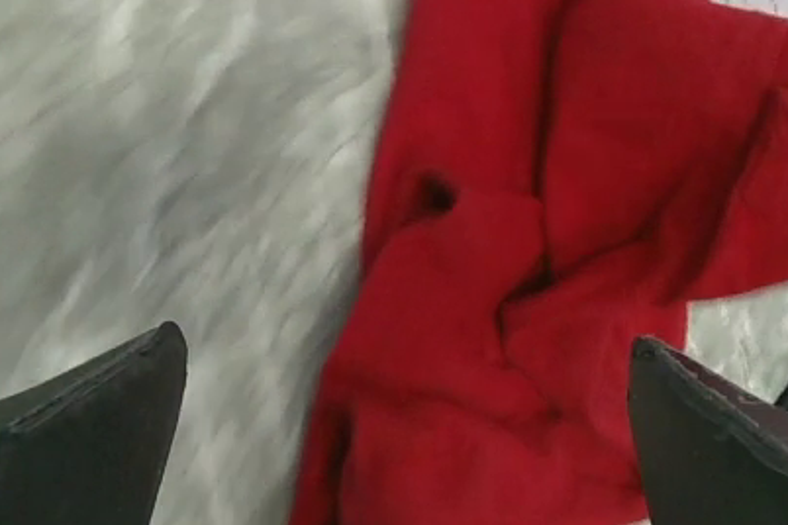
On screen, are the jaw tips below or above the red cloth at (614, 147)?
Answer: Below
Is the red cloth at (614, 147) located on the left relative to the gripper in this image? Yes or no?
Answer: No
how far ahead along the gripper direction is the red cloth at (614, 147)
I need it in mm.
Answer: 167
